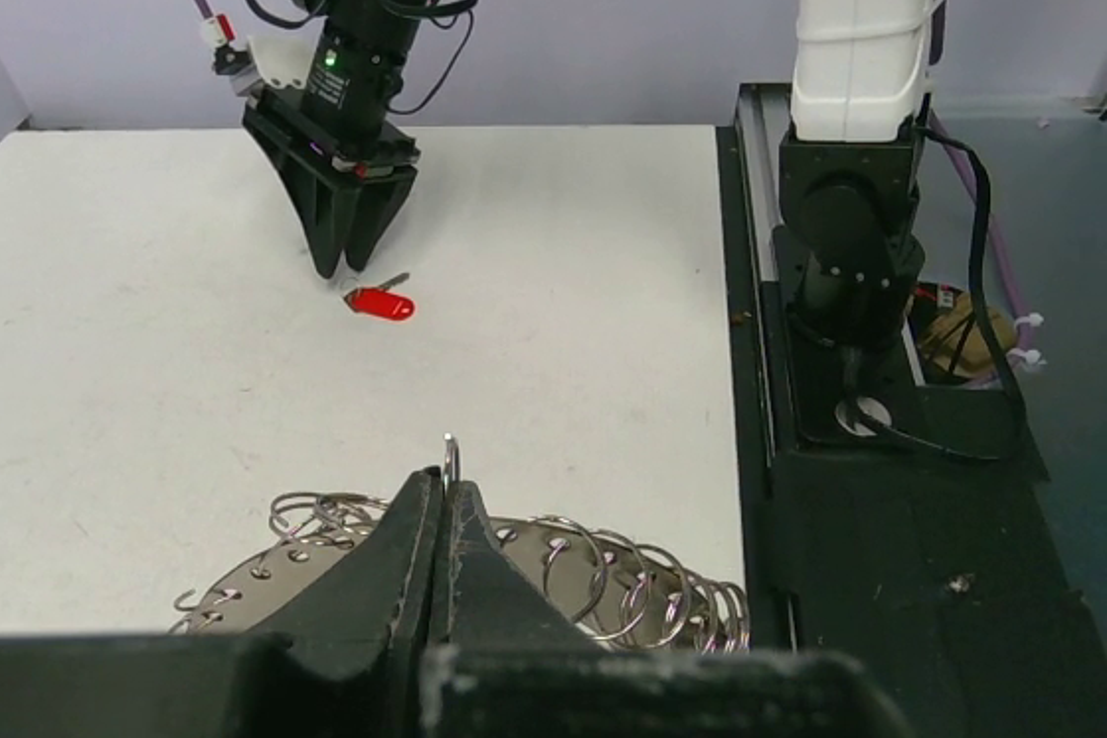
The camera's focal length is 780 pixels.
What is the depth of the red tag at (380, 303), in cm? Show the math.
Physical size ≈ 5.1 cm
Opposite edges: (349, 296), (415, 312)
Apparent size = √((415 − 349)² + (312 − 296)²) = 68 px
Depth = focal length × physical size / apparent size = 780 × 5.1 / 68 = 58.5 cm
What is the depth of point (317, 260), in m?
0.554
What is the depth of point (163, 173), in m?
0.706
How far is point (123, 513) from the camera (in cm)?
45.9
